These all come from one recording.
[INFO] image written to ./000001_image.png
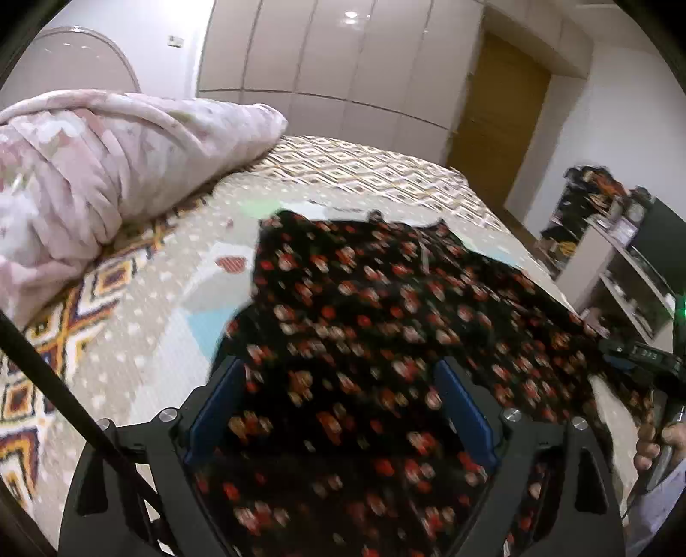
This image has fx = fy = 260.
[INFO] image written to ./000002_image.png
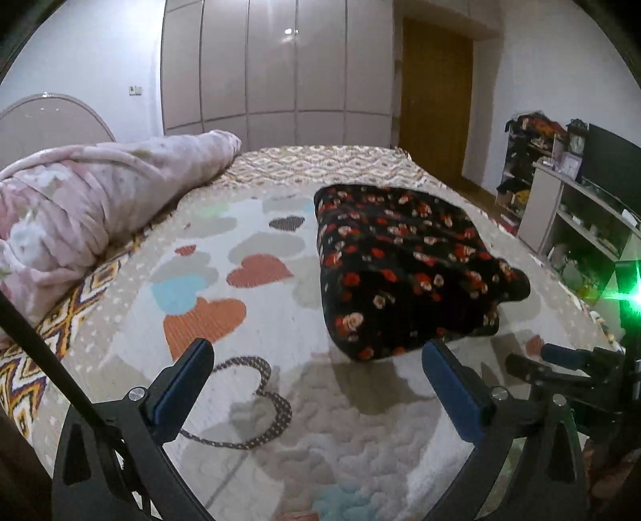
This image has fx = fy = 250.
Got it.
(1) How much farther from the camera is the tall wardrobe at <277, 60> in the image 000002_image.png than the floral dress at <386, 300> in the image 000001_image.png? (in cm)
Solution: 121.0 cm
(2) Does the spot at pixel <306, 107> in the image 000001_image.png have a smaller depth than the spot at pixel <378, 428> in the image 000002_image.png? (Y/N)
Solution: N
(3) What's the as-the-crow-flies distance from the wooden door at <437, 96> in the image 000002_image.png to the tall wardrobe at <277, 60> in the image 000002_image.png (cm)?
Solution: 195.3 cm
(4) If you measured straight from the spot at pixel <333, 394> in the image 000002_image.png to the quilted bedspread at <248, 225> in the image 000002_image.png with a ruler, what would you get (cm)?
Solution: 39.5 cm
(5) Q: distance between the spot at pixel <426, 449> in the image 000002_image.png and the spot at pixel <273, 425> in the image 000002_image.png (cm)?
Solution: 13.7 cm
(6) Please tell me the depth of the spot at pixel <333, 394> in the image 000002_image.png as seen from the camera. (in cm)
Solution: 21.0 cm
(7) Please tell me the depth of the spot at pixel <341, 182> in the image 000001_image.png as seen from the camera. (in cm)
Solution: 73.7 cm
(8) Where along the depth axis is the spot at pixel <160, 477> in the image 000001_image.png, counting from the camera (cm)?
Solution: 4.1 cm
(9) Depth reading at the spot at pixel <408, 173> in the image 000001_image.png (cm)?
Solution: 98.1 cm
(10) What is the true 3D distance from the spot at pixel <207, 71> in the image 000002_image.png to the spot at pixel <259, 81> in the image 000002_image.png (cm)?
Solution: 51.1 cm
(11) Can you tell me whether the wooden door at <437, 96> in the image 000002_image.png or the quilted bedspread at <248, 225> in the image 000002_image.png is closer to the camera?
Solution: the quilted bedspread
